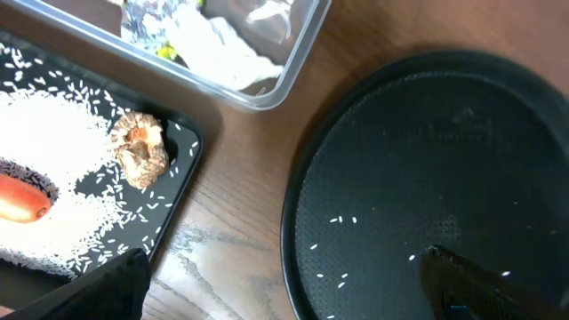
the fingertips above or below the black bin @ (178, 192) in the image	Below.
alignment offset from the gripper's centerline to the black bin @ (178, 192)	Left: 10 centimetres and down: 7 centimetres.
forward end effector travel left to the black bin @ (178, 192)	15 centimetres.
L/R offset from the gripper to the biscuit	Left: 12 centimetres.
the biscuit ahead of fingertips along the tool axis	15 centimetres.
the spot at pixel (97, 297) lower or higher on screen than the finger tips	Lower.
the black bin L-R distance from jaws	Left: 10 centimetres.
